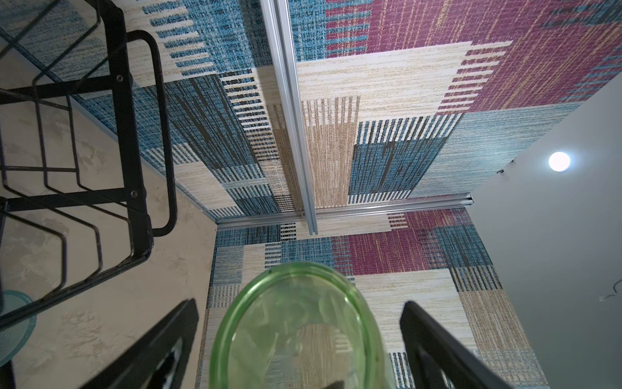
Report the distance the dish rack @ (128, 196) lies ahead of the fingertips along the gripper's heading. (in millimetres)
The dish rack @ (128, 196): 108 mm.
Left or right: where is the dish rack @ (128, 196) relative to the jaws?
That's left.
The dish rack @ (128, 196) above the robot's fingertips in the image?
Yes.
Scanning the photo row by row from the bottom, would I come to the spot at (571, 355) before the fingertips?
Yes.
